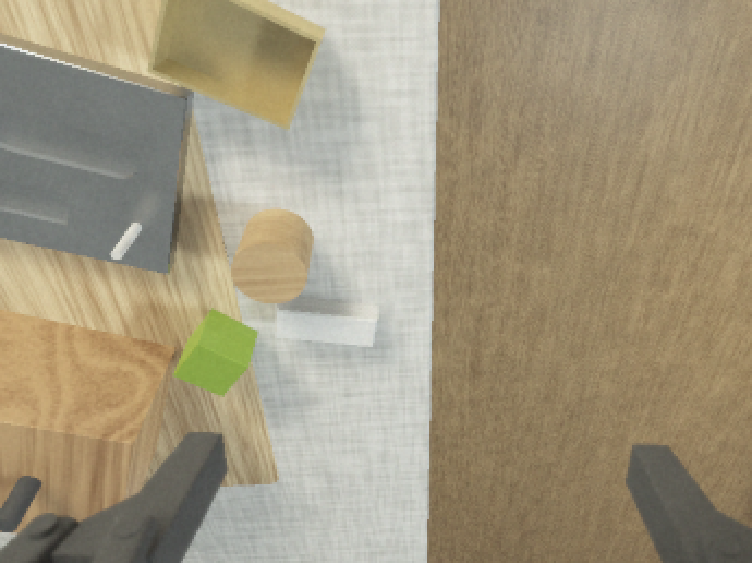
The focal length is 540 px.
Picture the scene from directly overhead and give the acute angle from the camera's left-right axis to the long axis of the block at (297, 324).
8 deg
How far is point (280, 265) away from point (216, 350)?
8 cm
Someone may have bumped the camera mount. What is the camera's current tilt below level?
53 deg
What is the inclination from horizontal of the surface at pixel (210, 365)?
1 deg
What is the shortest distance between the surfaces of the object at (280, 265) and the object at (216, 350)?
5 cm
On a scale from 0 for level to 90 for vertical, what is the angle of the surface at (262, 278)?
0 deg
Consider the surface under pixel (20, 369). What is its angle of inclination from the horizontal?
90 deg
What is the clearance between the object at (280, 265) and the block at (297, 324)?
2 cm
